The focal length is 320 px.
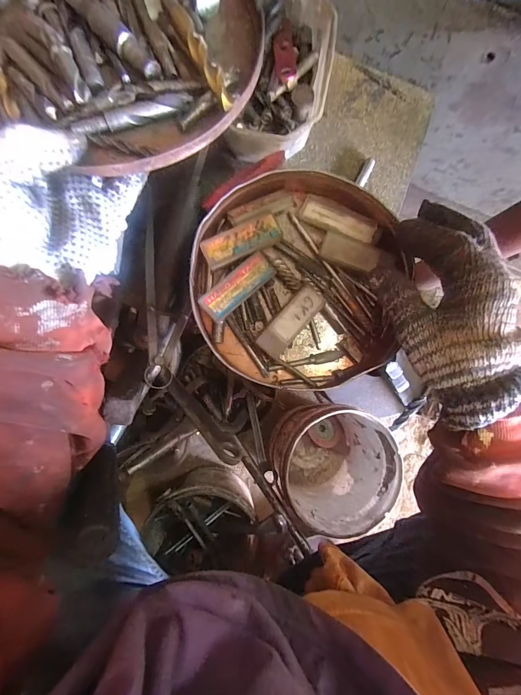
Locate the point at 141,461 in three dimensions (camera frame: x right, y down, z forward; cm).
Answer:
(-18.2, 17.4, 49.1)

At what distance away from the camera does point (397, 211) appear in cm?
40.2

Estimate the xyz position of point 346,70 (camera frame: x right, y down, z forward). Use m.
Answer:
(0.104, -0.338, 0.393)

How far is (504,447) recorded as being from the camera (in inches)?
9.22

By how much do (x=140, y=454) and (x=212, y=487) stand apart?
0.406 feet

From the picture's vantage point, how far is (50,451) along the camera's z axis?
0.759ft

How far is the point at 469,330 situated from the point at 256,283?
0.581ft

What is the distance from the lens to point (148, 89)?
0.223 m

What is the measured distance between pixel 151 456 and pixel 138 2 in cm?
50.4

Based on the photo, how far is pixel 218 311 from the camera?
11.67 inches

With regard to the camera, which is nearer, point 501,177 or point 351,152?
point 351,152

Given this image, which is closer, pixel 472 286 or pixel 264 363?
pixel 472 286

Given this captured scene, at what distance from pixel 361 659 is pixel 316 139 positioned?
48.4 cm

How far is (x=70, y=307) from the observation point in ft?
0.713

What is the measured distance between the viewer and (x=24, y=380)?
0.686 feet

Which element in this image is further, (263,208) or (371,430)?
(371,430)

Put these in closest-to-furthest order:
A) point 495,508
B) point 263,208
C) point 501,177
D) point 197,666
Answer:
point 197,666
point 495,508
point 263,208
point 501,177

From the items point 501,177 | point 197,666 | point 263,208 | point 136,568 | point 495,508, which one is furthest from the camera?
point 501,177

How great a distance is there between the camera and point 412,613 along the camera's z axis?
26.7cm

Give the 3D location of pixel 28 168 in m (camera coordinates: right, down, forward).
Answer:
(-0.140, -0.108, 0.195)

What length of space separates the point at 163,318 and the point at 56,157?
6.91 inches

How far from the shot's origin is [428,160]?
0.499 meters

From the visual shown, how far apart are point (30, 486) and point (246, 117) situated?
0.408 metres
